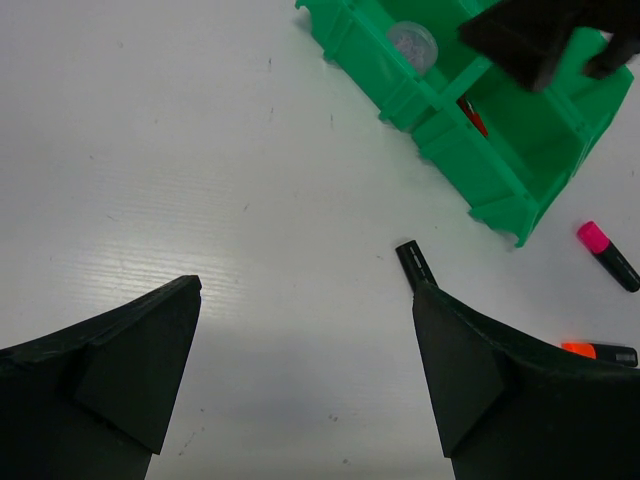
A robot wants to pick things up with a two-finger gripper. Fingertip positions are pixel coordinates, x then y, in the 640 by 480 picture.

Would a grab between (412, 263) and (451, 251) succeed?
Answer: No

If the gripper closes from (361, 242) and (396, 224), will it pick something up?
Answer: No

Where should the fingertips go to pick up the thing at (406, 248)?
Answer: [[393, 269], [427, 253]]

